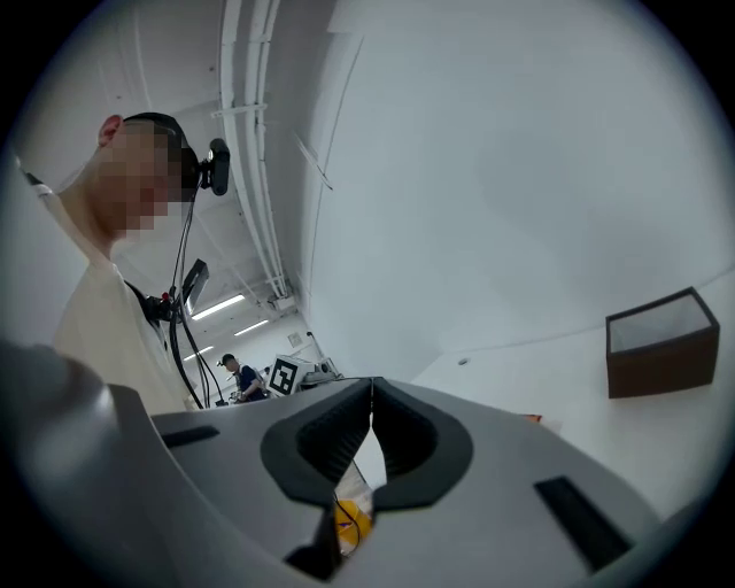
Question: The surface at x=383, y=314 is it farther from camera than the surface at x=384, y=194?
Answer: yes

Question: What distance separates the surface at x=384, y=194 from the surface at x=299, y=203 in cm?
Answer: 158 centimeters

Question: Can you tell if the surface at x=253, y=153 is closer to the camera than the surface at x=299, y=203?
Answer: yes

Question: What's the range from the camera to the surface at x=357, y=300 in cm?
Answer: 154 centimeters

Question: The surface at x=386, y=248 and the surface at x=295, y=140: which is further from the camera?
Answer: the surface at x=295, y=140

